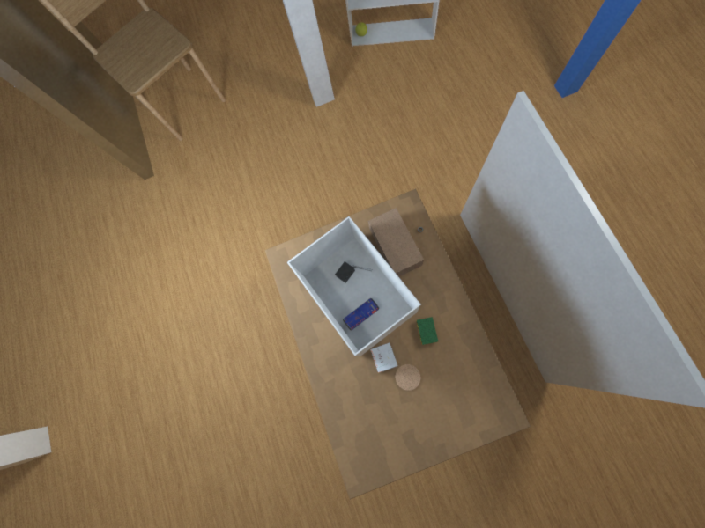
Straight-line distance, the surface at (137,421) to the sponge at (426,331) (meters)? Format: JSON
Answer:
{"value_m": 1.70}
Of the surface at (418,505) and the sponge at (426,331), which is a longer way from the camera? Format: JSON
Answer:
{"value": "surface at (418,505)"}
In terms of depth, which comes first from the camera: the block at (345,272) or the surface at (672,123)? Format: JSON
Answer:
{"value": "block at (345,272)"}
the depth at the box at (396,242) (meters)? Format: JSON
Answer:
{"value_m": 1.37}
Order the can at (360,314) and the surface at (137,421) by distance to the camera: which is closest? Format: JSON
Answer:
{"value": "can at (360,314)"}
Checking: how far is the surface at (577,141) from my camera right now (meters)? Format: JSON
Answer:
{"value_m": 2.16}
